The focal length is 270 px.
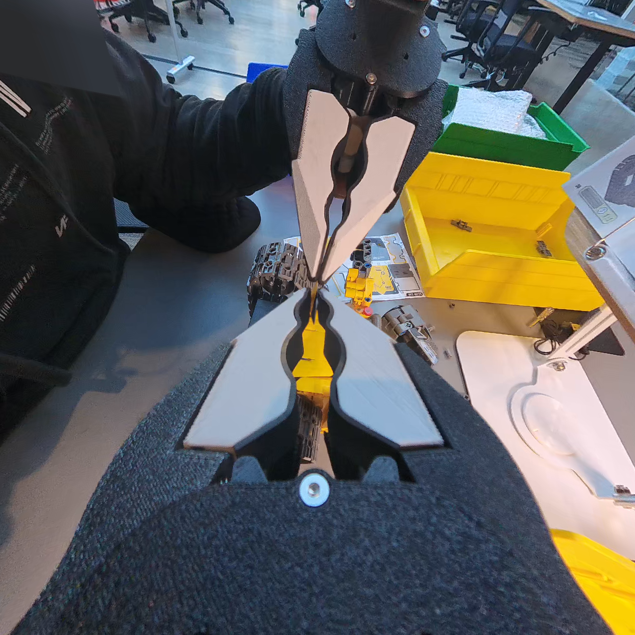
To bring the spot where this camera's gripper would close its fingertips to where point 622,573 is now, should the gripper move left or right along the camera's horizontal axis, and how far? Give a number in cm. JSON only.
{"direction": "right", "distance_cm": 18.2}

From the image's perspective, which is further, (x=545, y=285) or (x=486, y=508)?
(x=545, y=285)

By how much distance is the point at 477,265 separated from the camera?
311 mm

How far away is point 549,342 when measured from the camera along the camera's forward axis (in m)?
0.36

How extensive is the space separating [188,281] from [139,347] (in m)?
0.10

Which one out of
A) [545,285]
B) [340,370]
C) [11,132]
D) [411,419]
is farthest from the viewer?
[545,285]

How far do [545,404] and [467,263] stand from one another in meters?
0.18

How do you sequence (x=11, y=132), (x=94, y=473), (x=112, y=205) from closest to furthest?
(x=11, y=132) → (x=94, y=473) → (x=112, y=205)

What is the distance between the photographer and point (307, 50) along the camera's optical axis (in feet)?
0.48

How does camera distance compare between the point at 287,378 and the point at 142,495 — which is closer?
the point at 142,495

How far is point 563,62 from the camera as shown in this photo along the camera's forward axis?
3.77m

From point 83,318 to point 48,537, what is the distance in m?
0.18

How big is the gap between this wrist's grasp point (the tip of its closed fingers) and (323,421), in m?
0.13

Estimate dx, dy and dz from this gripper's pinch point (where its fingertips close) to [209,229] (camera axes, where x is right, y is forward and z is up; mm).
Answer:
(-149, 214, 107)

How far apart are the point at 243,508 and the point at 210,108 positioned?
14.37 inches

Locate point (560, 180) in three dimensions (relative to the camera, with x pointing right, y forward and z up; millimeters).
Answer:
(394, 431, 221)

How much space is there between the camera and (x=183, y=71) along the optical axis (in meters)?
2.30

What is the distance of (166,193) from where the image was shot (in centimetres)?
33.3

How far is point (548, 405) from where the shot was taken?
0.988 ft

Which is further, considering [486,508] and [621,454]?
[621,454]

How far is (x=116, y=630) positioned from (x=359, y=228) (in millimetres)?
153

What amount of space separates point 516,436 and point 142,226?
616mm

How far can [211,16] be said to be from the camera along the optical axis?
3.25 metres

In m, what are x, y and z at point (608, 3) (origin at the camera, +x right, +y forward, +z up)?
(4.509, 4.125, 4.858)

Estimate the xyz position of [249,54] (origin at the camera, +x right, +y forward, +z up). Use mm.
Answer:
(-705, 2764, 2733)

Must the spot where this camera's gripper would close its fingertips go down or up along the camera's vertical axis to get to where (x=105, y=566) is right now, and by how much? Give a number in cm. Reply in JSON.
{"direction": "down", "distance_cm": 5.4}

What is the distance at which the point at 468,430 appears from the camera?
6.7 centimetres
